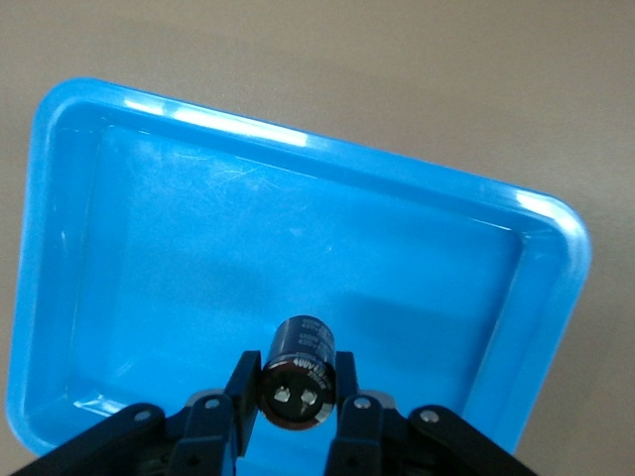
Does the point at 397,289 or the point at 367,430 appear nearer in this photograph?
the point at 367,430

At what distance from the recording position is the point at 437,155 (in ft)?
0.774

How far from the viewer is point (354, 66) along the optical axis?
0.232 m

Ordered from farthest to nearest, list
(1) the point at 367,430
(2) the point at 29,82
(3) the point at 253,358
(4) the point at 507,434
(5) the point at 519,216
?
1. (2) the point at 29,82
2. (4) the point at 507,434
3. (5) the point at 519,216
4. (3) the point at 253,358
5. (1) the point at 367,430

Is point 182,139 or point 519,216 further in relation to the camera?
point 182,139

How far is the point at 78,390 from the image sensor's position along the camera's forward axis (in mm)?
292

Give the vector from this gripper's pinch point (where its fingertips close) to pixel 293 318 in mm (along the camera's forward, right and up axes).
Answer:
(17, -3, 26)

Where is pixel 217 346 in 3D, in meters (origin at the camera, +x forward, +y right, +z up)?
(0.273, -0.073, -0.074)

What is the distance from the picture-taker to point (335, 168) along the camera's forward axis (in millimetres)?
216

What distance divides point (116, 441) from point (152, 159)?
0.646ft

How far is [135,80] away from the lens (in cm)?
24.6

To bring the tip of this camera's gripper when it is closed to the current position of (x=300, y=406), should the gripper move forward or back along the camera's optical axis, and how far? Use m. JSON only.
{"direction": "back", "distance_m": 0.021}

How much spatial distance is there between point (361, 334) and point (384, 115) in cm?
14.3

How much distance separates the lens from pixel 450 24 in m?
0.222

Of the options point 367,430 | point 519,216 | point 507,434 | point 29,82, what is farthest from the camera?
point 29,82

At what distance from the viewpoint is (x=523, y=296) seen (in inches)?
9.20

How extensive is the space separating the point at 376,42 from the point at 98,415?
32.9 centimetres

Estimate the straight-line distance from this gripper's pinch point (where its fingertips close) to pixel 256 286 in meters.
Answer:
0.108

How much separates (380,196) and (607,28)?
0.156 meters

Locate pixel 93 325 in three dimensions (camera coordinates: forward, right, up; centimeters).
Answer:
(28.0, -16.7, -6.1)

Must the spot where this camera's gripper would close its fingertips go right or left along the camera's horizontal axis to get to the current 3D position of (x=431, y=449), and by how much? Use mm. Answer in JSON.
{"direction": "right", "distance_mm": 40}

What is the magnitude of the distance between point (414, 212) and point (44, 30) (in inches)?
10.42

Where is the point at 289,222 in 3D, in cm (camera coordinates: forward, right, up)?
(25.1, -2.0, 1.3)

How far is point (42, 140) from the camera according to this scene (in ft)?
0.753

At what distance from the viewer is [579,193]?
0.232 metres

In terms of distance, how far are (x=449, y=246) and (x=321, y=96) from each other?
4.85 inches

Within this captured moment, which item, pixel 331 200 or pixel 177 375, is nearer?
pixel 331 200
